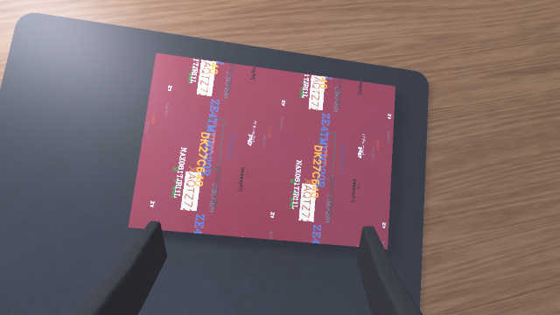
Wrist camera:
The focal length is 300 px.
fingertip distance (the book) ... 108 mm
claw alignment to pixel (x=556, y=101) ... right by 265 mm, then up by 16 mm
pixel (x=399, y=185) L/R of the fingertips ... right
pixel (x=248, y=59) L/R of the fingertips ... left
